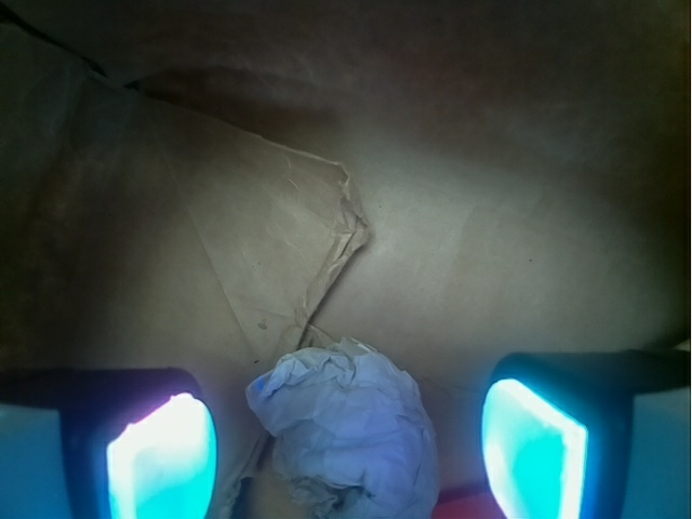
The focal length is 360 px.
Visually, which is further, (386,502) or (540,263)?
(540,263)

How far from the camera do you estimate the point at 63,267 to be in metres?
0.12

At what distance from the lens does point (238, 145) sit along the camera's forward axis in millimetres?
121

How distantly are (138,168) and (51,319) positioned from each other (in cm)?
6.5

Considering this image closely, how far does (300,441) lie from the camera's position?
0.271ft

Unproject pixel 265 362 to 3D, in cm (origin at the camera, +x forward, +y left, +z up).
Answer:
(12.2, 2.2, -3.4)

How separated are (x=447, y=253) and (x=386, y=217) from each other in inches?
0.89

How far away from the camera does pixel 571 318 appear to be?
108 mm

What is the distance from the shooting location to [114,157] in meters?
0.13

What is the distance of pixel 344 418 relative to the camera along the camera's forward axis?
0.08 metres

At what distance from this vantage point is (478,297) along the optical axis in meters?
0.11

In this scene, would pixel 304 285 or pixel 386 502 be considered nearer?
pixel 386 502

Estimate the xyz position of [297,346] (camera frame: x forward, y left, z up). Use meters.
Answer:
(0.120, 0.010, -0.028)

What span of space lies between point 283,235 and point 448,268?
5.5cm

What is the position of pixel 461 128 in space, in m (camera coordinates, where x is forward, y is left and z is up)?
(0.106, -0.040, 0.041)

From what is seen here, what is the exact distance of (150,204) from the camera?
12.7 cm

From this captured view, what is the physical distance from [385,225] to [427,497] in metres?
0.08

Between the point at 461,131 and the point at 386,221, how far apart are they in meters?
0.04

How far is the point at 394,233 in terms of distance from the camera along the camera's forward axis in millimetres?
117

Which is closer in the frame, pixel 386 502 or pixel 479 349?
pixel 386 502

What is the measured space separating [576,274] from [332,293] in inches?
3.06
